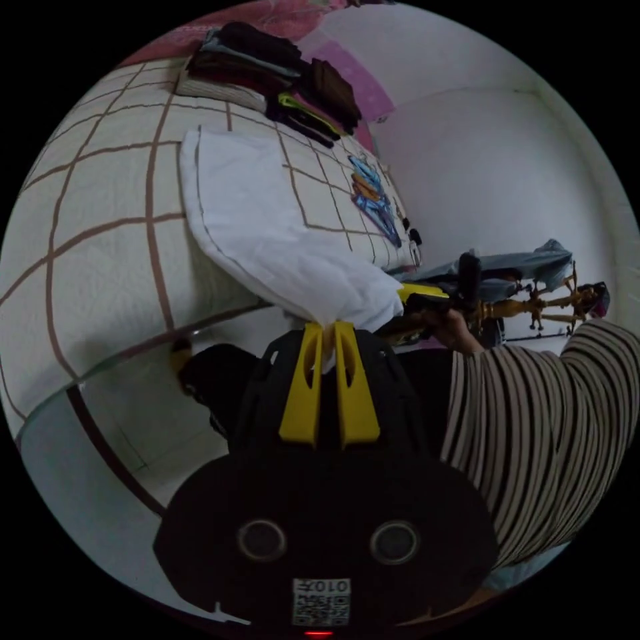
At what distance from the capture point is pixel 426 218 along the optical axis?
1.658 meters

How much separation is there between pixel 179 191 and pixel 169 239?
114mm

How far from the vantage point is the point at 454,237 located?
1.560 m

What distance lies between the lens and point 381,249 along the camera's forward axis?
0.963 meters

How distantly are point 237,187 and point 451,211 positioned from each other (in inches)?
82.87

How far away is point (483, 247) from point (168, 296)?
2336mm

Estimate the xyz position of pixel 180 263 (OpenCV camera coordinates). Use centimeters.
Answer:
(-25.0, -11.2, 25.9)

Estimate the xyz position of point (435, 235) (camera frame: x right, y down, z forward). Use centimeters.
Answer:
(120.6, -98.7, 167.5)

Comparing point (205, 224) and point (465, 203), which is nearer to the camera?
point (205, 224)

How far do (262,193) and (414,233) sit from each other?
72.09 inches

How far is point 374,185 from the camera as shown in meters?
1.068

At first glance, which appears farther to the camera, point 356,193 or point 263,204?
point 356,193

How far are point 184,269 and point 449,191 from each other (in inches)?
90.86

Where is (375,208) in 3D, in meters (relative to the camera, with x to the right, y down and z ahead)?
(0.299, -0.687, 0.935)

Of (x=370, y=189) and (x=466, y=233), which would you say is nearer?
(x=370, y=189)

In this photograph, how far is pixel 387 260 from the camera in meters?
1.022

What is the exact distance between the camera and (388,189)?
146.9 centimetres

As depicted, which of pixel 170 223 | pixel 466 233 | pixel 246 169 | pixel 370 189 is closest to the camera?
pixel 170 223

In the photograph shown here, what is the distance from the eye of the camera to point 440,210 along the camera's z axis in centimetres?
153.2

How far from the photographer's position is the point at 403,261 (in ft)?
4.303

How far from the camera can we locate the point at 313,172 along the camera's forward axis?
599 millimetres

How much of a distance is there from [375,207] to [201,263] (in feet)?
3.373

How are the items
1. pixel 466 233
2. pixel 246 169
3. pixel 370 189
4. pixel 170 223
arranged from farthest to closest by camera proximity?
1. pixel 466 233
2. pixel 370 189
3. pixel 246 169
4. pixel 170 223
